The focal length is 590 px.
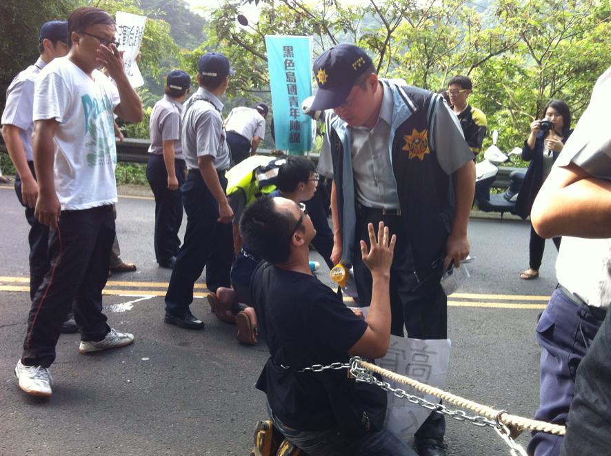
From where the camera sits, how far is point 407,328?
2.74m

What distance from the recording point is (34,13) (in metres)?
14.4

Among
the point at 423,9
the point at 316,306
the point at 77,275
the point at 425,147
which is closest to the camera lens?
the point at 316,306

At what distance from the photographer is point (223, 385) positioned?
3380 mm

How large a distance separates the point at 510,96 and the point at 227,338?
9.31 meters

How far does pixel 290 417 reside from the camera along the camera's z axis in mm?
2149

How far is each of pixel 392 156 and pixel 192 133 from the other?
198 cm

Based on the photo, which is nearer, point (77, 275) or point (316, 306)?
point (316, 306)

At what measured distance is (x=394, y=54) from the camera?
11.2 metres

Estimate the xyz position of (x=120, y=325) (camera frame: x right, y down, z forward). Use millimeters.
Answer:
(-1296, 686, 4164)

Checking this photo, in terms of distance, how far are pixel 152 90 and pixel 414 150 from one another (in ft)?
89.2

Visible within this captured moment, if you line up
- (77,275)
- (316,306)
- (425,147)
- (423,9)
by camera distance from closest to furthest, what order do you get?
(316,306) → (425,147) → (77,275) → (423,9)

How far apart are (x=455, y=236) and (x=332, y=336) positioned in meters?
0.93

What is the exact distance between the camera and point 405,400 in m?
2.33

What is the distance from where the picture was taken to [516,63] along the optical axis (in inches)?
443

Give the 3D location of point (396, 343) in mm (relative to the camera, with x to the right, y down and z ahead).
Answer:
(364, 465, 2367)

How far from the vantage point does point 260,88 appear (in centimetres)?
1148

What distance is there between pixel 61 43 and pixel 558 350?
3512 mm

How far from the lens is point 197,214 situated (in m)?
4.20

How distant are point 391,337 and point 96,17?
2.17 m

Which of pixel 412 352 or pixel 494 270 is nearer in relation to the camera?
pixel 412 352

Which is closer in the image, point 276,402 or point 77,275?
point 276,402

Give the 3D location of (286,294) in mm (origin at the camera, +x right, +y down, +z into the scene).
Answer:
(-67, 237, 2101)
